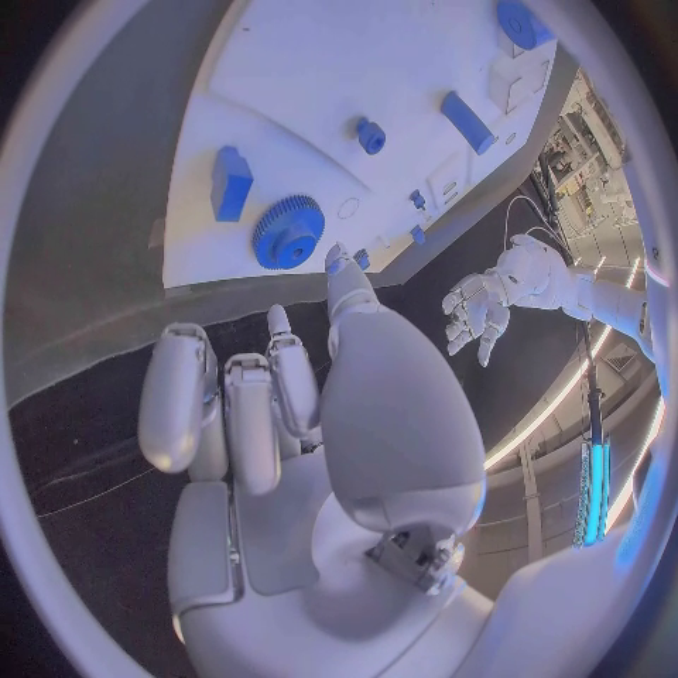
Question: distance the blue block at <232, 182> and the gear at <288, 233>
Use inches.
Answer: 2.4 inches.

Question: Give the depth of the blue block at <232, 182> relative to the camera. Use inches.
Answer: 2.5 inches.

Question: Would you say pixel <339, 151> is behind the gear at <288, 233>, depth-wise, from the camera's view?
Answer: No.

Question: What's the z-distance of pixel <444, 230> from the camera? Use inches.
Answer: 16.1 inches.

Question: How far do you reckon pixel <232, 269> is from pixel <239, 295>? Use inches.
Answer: 1.9 inches.

